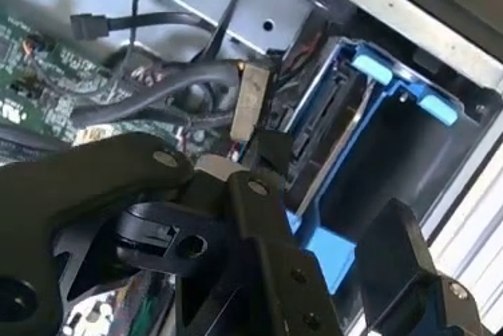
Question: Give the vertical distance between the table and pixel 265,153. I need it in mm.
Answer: Approx. 224 millimeters

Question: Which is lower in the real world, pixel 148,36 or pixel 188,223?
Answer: Pixel 148,36

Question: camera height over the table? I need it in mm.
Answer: Approx. 364 millimeters

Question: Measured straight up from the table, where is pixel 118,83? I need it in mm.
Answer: Approx. 16 millimeters

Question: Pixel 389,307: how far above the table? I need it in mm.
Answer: Approx. 252 millimeters

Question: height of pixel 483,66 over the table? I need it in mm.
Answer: Approx. 165 millimeters

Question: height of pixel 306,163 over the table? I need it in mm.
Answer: Approx. 146 millimeters

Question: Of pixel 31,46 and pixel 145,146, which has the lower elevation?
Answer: Pixel 31,46

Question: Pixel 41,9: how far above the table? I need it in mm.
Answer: Approx. 0 millimeters

